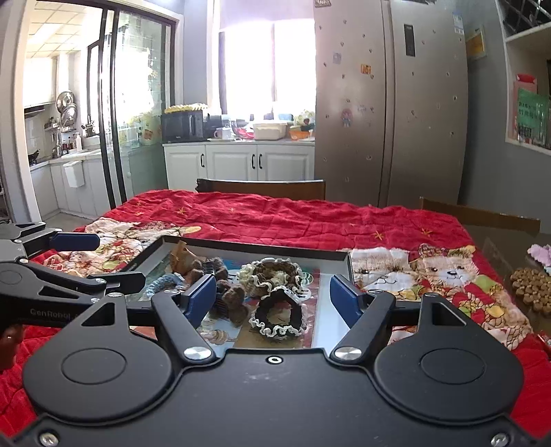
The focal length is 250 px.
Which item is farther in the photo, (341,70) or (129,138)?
(129,138)

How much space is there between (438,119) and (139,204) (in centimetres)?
147.2

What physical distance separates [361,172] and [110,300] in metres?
1.437

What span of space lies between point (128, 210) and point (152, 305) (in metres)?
0.663

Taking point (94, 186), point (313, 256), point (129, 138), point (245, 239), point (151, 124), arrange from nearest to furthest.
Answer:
point (313, 256), point (245, 239), point (129, 138), point (151, 124), point (94, 186)

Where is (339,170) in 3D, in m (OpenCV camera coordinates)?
(0.373, -0.260, 1.408)

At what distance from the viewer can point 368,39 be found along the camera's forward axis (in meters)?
1.083

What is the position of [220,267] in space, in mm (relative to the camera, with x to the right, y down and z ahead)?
(-73, 70, 344)

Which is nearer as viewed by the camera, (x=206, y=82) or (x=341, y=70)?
(x=341, y=70)

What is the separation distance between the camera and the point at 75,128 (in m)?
2.839

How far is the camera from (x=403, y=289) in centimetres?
33.5

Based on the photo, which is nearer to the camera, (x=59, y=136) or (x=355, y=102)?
(x=355, y=102)

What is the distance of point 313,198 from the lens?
0.805m

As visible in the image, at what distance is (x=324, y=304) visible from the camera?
31.4 cm

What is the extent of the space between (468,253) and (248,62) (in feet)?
7.723

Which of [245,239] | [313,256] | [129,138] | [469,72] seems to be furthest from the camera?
[129,138]

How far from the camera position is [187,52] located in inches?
81.11

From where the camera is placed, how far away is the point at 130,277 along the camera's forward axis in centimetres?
17.3

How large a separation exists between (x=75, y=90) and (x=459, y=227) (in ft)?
14.765

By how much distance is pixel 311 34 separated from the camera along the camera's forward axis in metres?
1.808

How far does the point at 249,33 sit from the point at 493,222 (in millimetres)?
2400

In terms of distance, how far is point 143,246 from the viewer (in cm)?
46.5

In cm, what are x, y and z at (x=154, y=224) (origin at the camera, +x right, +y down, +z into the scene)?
(-27.9, 1.9, 55.4)
